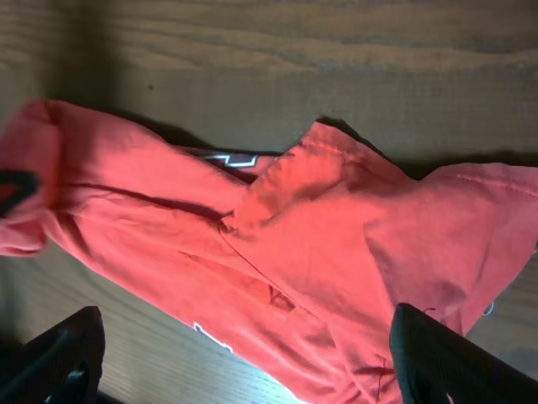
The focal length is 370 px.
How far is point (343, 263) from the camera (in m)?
0.26
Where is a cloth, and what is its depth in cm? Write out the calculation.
Position in the image: (279, 249)
Opposite edges: (25, 203), (492, 299)
Apparent size = √((492 − 25)² + (299 − 203)²) = 477 px
True size ≈ 36.8 cm
Depth = focal length × true size / apparent size = 370 × 36.8 / 477 = 28.5 cm
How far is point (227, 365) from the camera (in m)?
0.36
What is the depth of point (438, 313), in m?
0.23
